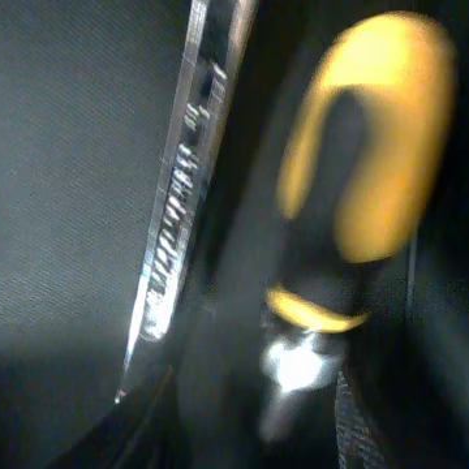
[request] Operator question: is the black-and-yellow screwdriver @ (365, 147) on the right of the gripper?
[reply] Yes.
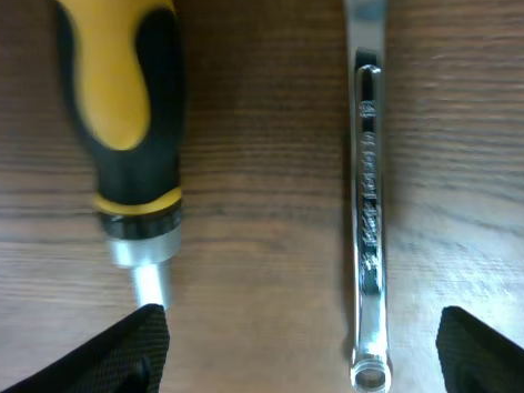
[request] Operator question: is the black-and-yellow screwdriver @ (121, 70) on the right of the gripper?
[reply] No.
